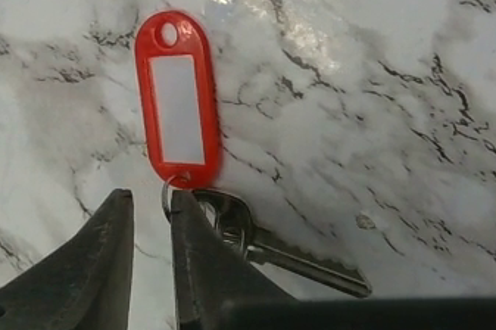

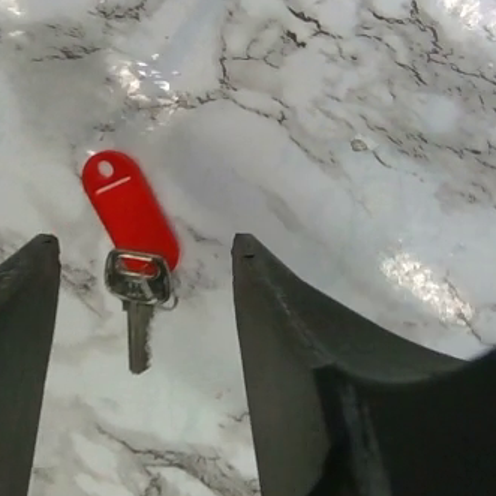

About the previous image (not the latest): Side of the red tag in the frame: left.
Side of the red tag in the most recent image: left.
